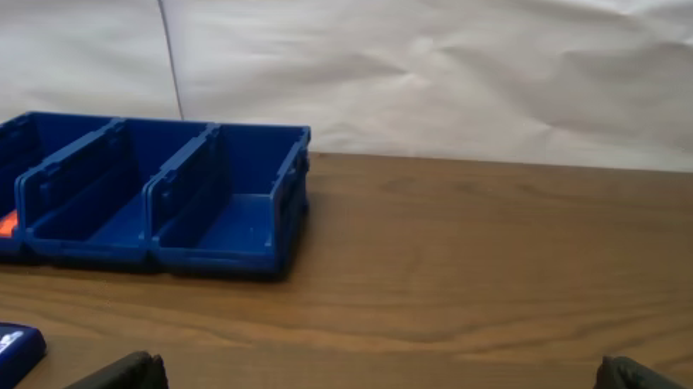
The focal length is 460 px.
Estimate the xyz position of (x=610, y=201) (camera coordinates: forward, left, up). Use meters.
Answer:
(0.518, -0.309, -0.008)

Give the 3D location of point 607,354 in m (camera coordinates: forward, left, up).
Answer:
(0.313, -0.188, -0.115)

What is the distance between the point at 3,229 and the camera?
41.4 cm

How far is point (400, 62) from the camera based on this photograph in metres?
0.56

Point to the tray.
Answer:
[133,188]

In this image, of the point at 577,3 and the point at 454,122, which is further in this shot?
the point at 454,122

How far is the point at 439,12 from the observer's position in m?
0.53

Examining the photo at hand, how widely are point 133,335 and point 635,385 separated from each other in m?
0.33

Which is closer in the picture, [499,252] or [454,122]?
[499,252]

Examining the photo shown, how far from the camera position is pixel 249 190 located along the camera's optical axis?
51.4 cm

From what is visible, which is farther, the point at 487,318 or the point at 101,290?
the point at 101,290

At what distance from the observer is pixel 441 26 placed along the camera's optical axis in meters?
0.53

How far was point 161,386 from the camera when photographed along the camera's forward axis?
99mm

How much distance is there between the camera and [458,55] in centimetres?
54.9

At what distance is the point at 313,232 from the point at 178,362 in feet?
0.59

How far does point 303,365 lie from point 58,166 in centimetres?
25.8

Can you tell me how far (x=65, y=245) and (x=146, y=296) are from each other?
0.07m

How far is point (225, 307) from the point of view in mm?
360
